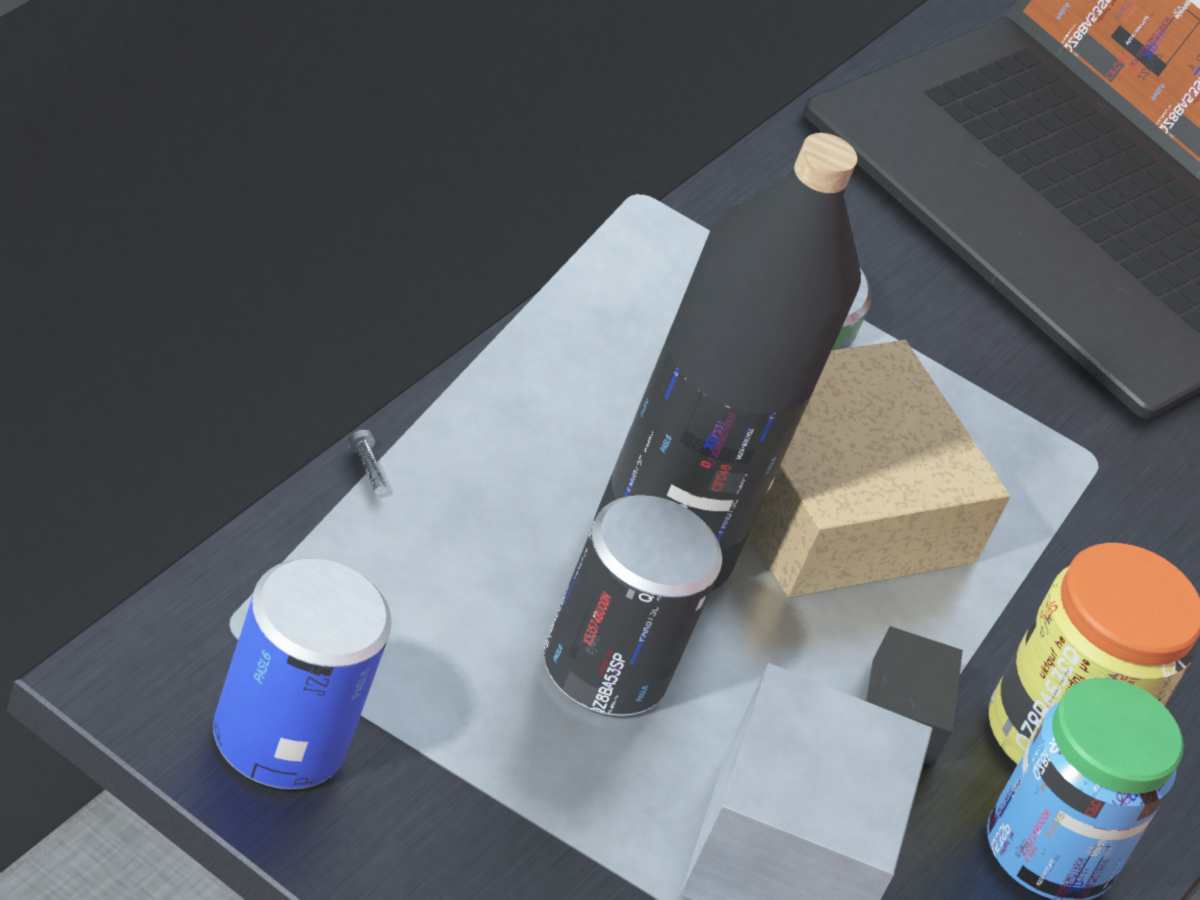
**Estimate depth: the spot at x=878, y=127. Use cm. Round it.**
246 cm

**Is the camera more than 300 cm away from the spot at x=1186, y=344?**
no

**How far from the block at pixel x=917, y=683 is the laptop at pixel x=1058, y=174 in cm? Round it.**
54 cm

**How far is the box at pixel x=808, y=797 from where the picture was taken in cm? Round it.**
192 cm

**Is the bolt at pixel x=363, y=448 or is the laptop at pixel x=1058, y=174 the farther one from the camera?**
the laptop

